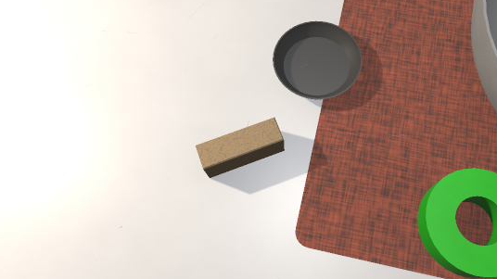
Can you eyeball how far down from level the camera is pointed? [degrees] 69
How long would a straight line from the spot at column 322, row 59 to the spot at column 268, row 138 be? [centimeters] 8.7
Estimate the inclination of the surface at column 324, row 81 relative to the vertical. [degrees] 90
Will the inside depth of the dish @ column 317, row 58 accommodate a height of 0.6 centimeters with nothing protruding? yes
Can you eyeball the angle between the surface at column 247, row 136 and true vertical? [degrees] 90
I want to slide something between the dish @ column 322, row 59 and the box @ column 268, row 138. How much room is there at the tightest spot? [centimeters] 2.7
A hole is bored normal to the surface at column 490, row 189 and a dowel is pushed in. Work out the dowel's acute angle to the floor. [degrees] 90
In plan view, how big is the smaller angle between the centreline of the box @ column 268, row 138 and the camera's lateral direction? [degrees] 19
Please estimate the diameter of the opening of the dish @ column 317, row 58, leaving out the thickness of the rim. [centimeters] 6.6
